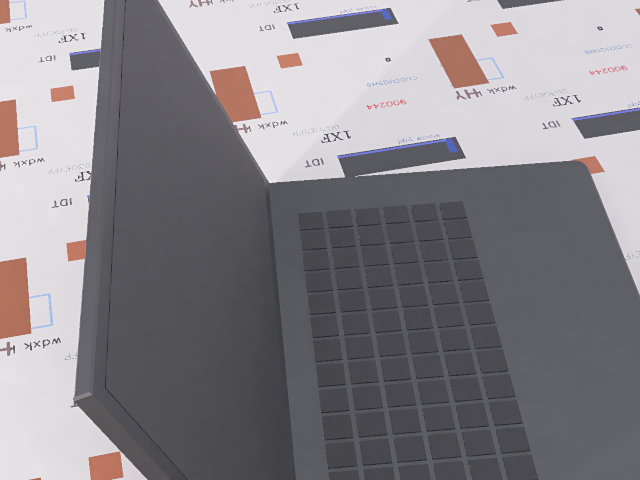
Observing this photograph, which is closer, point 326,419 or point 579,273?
point 326,419

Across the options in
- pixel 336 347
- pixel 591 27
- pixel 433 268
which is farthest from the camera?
pixel 591 27

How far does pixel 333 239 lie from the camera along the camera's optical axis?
2.511ft

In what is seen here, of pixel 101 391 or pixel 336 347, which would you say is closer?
pixel 101 391

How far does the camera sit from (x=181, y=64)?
703mm

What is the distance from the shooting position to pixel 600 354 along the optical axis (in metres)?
0.691

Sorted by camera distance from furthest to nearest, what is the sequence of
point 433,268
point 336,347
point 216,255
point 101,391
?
point 433,268 > point 336,347 > point 216,255 > point 101,391

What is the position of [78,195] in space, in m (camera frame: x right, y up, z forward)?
(-0.169, 0.031, 0.821)

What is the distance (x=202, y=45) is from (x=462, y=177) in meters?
0.267

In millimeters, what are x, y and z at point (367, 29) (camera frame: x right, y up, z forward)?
(39, 173, 966)

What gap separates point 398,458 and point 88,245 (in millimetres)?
234

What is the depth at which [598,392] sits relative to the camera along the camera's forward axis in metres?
0.671

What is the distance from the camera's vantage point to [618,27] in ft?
3.154

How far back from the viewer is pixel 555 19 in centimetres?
97.2

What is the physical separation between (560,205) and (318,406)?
0.765 ft

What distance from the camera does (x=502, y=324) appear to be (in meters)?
0.710

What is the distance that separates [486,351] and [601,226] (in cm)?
13.8

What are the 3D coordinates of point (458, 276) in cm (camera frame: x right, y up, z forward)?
(8.7, -2.3, 73.9)

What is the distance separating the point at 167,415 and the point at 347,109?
440 mm

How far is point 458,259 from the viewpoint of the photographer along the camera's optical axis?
75.1cm

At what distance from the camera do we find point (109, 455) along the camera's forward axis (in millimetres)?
660

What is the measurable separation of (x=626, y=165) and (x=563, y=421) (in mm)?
249

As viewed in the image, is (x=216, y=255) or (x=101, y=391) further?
(x=216, y=255)
